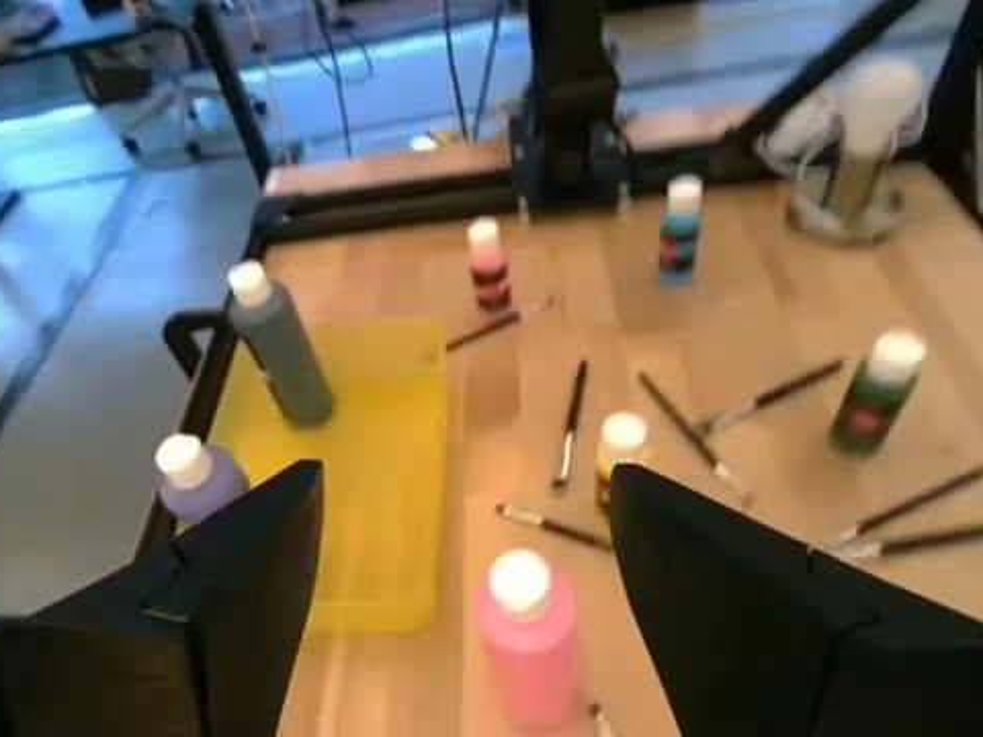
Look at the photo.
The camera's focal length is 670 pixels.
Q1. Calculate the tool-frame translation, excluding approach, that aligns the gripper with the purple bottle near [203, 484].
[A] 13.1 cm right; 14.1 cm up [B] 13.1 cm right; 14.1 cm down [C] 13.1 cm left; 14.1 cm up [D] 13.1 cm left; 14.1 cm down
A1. [D] 13.1 cm left; 14.1 cm down

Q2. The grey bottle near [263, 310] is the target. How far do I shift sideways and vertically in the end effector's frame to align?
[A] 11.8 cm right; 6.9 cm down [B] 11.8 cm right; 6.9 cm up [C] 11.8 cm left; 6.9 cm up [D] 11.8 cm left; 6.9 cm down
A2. [D] 11.8 cm left; 6.9 cm down

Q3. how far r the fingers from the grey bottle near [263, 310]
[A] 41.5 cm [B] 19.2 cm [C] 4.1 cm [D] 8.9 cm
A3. [A] 41.5 cm

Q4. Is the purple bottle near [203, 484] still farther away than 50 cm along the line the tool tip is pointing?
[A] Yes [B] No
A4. [B] No

